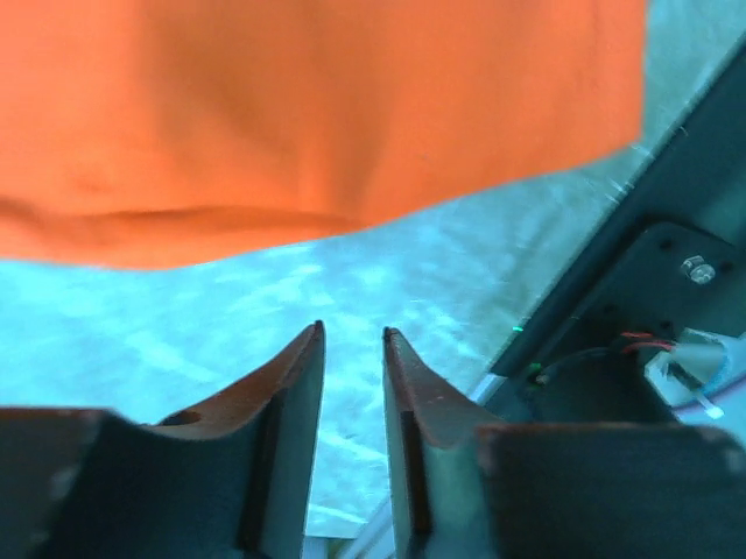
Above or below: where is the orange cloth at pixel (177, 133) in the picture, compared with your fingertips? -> Above
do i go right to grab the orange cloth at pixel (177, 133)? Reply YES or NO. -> NO
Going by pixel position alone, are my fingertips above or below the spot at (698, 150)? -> Below
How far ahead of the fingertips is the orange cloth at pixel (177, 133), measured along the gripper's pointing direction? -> About 2.5 inches
